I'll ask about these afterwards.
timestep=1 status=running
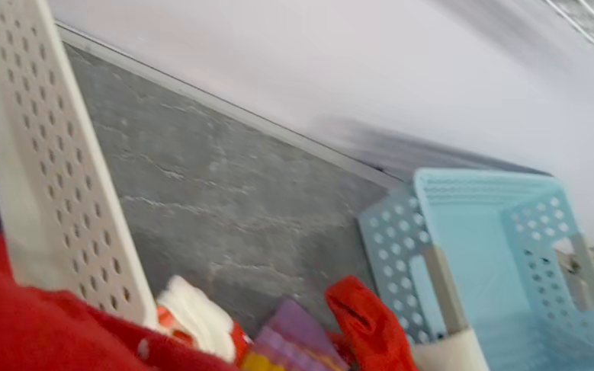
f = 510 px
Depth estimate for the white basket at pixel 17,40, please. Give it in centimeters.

28.7 cm.

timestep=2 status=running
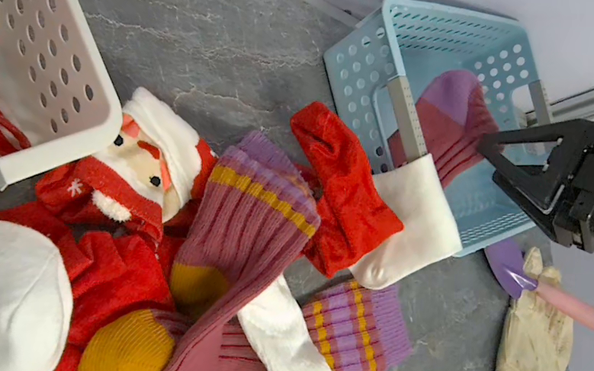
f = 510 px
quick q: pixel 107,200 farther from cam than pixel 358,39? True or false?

False.

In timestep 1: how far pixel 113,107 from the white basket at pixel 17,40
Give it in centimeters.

9.1 cm.

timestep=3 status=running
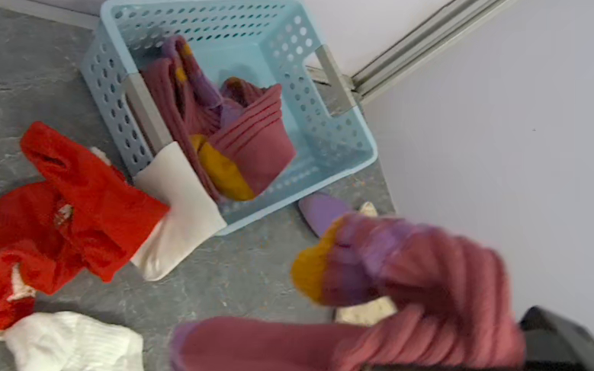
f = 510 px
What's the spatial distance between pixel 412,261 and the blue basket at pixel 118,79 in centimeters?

34.4 cm.

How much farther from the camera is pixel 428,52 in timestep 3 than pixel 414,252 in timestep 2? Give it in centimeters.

37.9 cm.

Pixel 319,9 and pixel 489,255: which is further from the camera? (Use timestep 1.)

Pixel 489,255.

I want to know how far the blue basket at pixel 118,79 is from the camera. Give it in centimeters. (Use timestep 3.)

43.7 cm.

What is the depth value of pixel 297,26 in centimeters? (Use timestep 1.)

42.0 cm.

